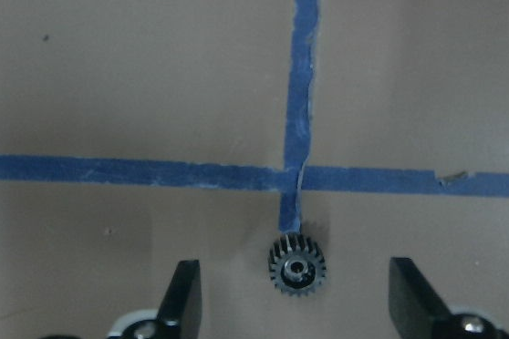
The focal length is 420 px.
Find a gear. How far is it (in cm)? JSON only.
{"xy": [297, 269], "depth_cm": 16.6}
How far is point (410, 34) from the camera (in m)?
0.156
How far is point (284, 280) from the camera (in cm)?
16.3
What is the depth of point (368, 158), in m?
0.164
